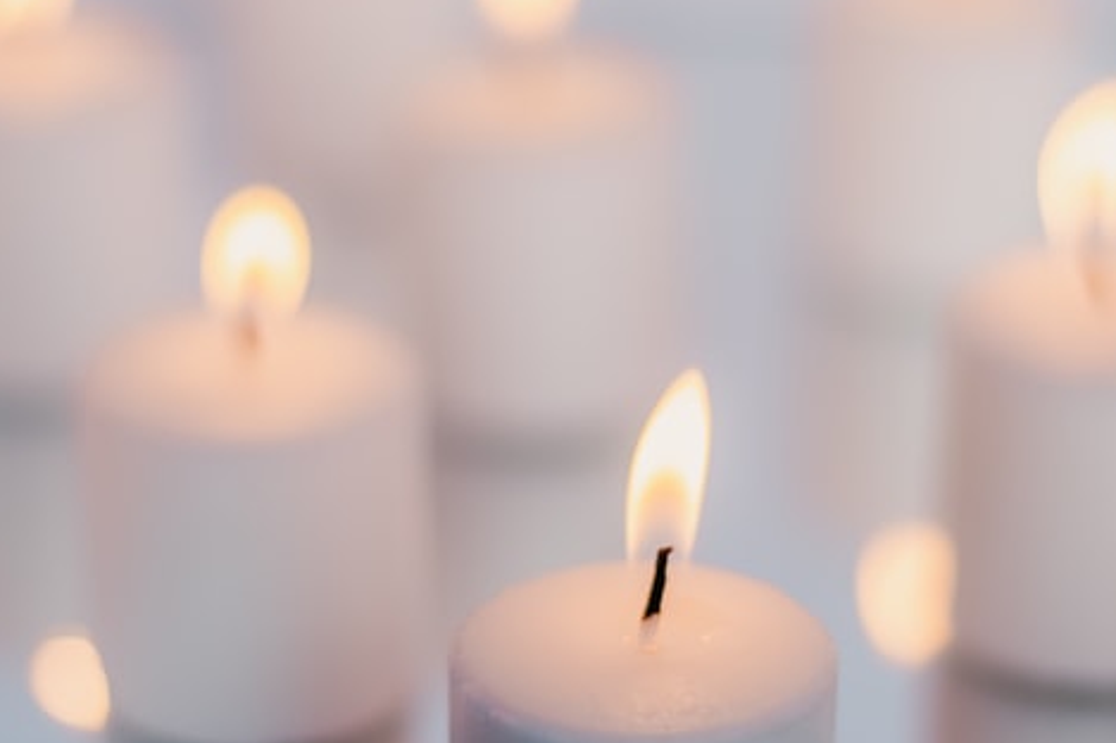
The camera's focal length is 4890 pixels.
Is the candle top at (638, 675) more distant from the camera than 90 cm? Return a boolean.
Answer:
False
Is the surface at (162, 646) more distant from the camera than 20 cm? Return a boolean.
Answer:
True
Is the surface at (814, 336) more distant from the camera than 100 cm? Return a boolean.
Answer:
False
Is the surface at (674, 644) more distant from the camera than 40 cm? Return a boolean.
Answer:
True
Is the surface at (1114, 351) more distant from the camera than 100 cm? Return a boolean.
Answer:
False
